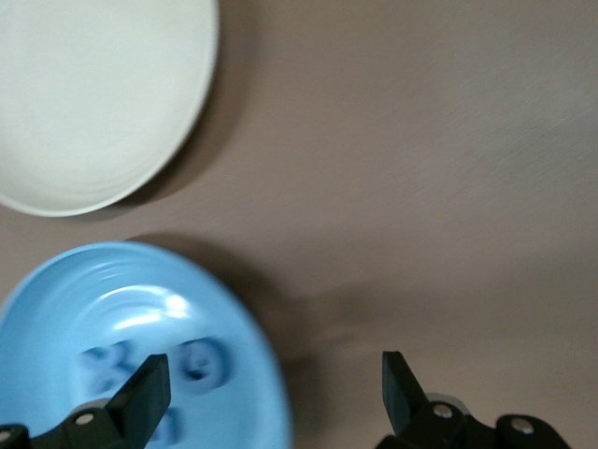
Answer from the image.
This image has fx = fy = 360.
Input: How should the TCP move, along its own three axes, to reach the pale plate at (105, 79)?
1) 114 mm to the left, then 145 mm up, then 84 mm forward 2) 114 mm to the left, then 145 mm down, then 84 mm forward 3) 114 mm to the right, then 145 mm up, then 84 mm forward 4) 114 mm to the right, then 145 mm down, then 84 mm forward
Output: 1) 114 mm to the left, then 145 mm up, then 84 mm forward
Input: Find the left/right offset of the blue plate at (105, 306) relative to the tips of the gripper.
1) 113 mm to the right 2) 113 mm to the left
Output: 2) 113 mm to the left
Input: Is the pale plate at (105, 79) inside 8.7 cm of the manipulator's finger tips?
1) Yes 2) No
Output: 2) No
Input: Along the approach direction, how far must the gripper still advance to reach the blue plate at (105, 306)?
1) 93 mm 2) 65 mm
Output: 2) 65 mm
